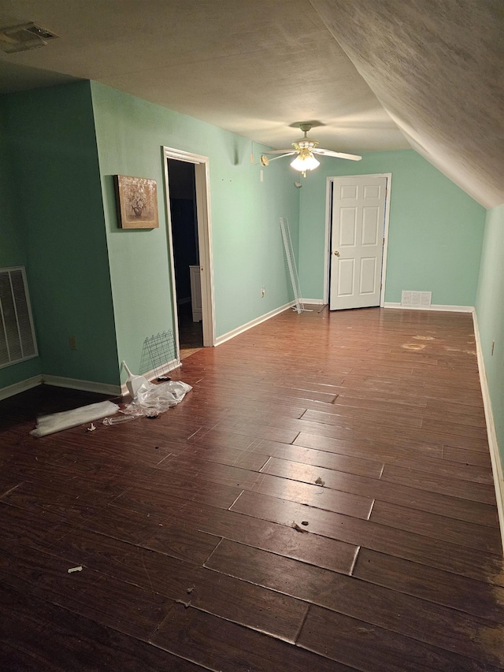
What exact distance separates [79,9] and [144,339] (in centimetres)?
240

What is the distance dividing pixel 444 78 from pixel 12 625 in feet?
7.87

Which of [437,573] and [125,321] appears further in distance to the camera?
[125,321]

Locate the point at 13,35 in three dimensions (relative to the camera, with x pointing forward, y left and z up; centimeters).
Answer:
(230, 125, 157)

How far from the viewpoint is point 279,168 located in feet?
20.9

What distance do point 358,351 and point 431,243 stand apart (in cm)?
286

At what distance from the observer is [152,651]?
1.46 metres

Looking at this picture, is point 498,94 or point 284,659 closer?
point 498,94

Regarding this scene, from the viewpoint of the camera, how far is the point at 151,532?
6.63 ft

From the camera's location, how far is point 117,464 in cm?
261

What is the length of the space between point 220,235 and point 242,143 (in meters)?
1.21

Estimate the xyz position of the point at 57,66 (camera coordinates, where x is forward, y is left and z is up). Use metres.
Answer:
(2.79, 1.24, 1.71)

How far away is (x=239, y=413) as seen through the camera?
3.28 metres

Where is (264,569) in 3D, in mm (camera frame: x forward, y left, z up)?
(1788, -53, -948)

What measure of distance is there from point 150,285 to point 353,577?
2.86m

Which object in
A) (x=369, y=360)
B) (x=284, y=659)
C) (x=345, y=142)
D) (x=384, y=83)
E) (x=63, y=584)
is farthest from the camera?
(x=345, y=142)

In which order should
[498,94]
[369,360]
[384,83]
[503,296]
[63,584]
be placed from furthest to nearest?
1. [369,360]
2. [503,296]
3. [384,83]
4. [63,584]
5. [498,94]

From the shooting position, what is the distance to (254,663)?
1407 millimetres

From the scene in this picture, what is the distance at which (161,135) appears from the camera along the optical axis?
151 inches

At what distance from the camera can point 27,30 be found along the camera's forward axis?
2.24 meters

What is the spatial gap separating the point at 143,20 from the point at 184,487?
2373mm

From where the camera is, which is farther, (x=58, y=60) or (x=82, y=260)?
(x=82, y=260)

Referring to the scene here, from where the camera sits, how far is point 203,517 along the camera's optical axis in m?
2.12
